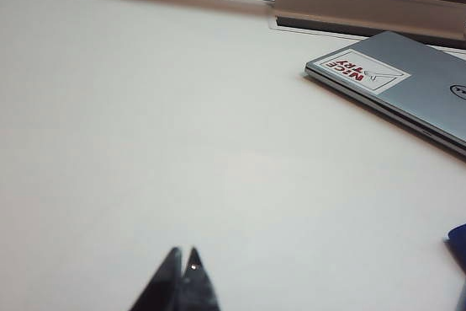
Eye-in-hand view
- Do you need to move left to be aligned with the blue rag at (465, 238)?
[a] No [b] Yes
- [a] No
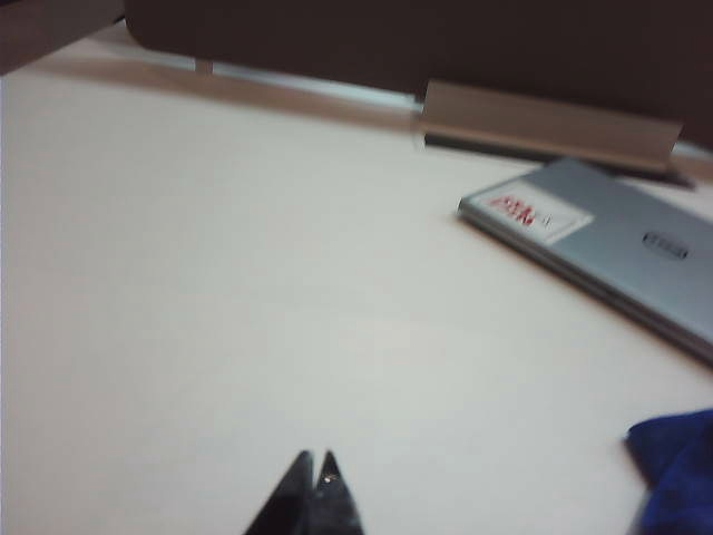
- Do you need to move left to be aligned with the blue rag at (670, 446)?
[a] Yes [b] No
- [b] No
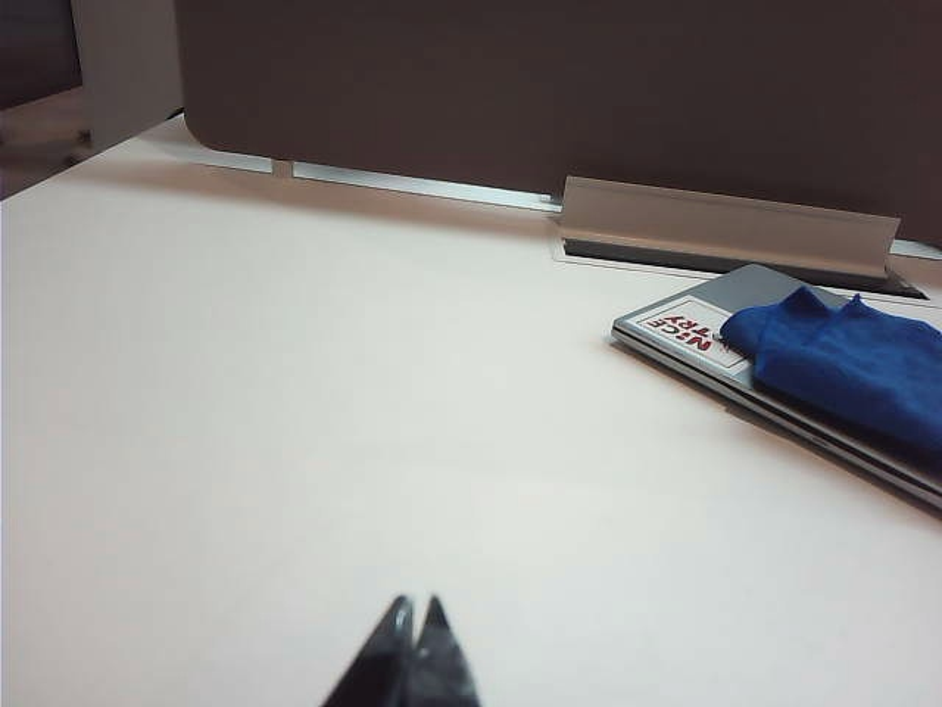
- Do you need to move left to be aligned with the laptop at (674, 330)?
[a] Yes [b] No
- [b] No
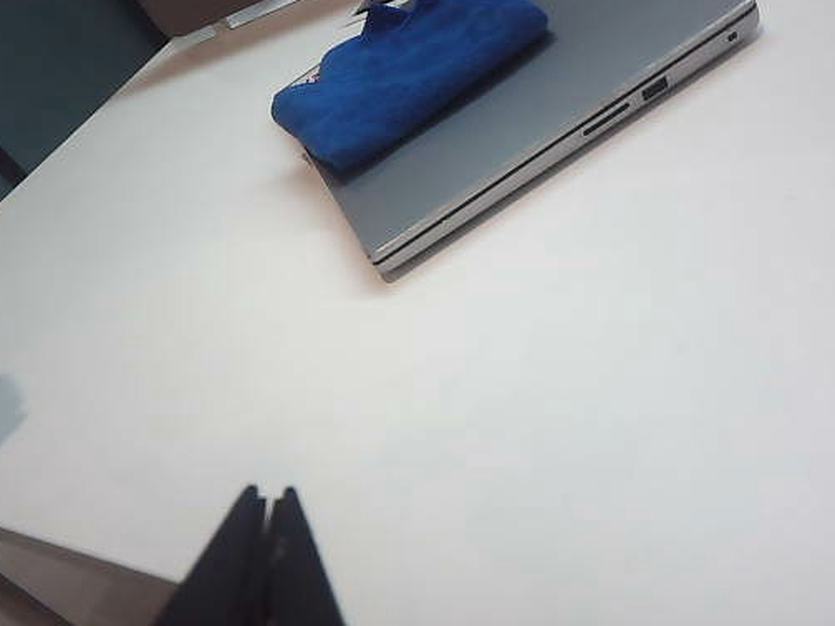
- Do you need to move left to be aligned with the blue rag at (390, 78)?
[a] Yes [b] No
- [b] No
